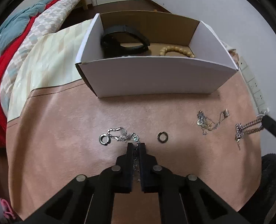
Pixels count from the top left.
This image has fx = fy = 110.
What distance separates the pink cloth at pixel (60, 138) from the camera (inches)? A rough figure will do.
roughly 5in
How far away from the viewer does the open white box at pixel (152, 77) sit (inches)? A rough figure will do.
roughly 4in
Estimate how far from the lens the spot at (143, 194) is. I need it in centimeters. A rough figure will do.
roughly 11cm
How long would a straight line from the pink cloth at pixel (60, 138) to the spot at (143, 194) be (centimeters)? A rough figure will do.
roughly 13cm
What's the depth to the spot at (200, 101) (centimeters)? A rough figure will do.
roughly 15cm
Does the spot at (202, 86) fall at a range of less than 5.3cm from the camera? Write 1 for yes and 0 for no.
0
